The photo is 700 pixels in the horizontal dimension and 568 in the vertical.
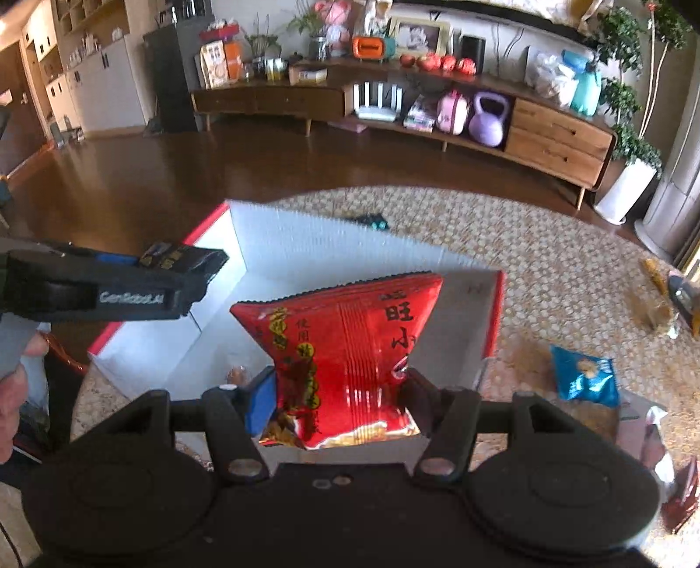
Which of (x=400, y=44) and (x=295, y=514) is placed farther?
(x=400, y=44)

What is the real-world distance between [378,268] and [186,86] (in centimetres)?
228.2

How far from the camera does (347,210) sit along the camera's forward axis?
46.8 centimetres

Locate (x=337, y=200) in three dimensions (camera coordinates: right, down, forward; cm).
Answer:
(-0.9, -14.9, 48.5)

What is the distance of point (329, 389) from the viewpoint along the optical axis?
0.123 metres

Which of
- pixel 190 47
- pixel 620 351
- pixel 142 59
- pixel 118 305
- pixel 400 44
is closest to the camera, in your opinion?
pixel 118 305

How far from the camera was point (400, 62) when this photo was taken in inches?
50.33

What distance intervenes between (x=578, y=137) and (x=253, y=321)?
1585 millimetres

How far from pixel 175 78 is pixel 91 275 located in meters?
2.454

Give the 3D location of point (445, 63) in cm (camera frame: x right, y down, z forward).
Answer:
(49.0, -112.9, 121.3)

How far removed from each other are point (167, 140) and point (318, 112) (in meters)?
1.294

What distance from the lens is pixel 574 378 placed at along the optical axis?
0.250m

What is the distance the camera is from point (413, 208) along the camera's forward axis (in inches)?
18.39

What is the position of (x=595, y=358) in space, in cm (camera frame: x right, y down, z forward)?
(26.0, 6.3, 25.7)

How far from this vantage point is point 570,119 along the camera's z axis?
1.001 m

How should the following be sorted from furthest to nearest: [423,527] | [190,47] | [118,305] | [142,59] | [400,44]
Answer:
[142,59] → [190,47] → [400,44] → [118,305] → [423,527]

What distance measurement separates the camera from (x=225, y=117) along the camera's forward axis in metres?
2.099

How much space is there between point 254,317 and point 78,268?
0.252ft

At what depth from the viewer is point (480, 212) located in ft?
1.519

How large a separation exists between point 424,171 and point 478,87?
1.667 feet

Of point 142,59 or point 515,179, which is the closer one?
point 515,179

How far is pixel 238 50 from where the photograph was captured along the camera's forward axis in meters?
1.619

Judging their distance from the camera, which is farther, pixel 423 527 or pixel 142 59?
pixel 142 59
